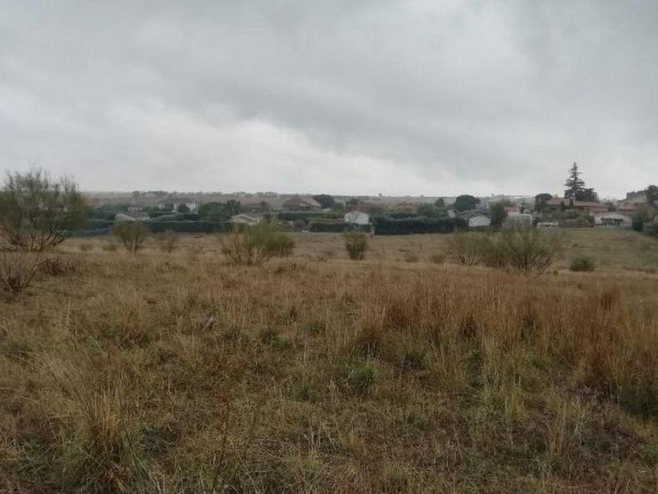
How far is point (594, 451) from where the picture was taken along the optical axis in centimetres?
241

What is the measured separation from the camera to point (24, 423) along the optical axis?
8.40ft

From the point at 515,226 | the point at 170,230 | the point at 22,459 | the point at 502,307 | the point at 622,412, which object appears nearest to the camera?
the point at 22,459

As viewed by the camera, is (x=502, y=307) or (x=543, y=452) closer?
(x=543, y=452)

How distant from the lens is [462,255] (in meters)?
21.7

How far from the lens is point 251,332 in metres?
4.32

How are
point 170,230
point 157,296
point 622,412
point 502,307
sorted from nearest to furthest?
point 622,412, point 502,307, point 157,296, point 170,230

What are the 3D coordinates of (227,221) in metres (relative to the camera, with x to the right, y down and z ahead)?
(-4.05, -1.02, 16.99)

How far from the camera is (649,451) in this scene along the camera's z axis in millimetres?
2380

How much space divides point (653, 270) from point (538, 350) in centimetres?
1651

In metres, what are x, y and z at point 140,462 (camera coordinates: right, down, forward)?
(-0.95, 1.09, 2.16)

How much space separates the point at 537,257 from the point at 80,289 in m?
15.9

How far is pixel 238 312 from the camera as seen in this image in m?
4.95

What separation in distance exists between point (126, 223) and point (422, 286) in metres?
21.9

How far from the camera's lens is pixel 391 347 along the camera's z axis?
3909 millimetres

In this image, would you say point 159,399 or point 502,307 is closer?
point 159,399

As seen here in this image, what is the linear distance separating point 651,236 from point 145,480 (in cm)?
1512

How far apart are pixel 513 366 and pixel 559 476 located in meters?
1.30

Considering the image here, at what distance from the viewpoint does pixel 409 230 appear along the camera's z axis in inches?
933

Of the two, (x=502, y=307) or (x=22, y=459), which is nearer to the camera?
(x=22, y=459)

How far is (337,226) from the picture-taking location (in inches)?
1019

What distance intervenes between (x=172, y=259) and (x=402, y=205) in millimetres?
15976

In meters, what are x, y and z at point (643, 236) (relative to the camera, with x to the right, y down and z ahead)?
(10.50, -0.35, 13.75)
